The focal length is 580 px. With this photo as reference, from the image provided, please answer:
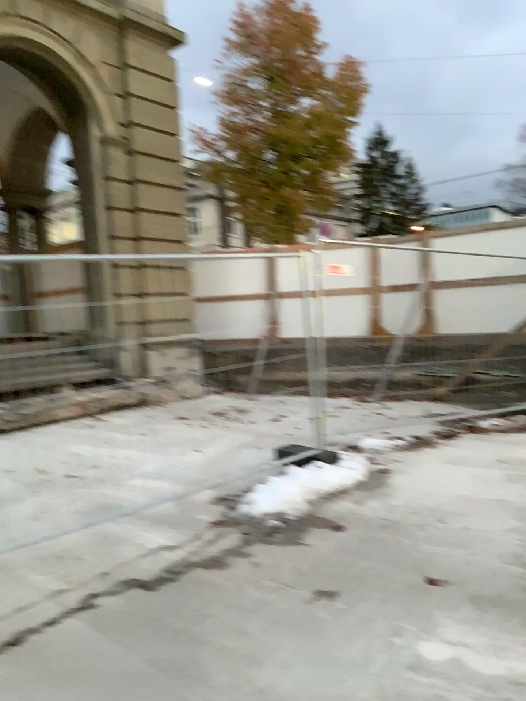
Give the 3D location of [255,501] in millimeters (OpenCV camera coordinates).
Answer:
(-52, 1175, 4320)

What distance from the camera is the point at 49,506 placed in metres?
4.54

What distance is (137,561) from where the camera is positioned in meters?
3.55

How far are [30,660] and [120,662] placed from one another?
0.43 m

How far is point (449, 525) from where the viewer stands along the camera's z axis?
12.2 ft

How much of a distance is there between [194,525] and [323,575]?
3.91 ft

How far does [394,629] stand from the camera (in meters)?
2.63

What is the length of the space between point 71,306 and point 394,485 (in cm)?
277

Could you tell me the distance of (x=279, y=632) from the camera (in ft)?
8.82

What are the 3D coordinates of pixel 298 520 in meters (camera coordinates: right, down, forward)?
(0.25, 1.23, 4.03)

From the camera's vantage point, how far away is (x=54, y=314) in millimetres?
3842

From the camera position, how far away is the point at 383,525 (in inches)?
150

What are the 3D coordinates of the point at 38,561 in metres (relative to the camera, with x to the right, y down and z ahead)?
(-1.42, 1.39, 3.71)

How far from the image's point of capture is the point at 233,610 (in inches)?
115

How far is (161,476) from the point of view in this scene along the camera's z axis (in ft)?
15.5

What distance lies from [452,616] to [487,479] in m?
2.04
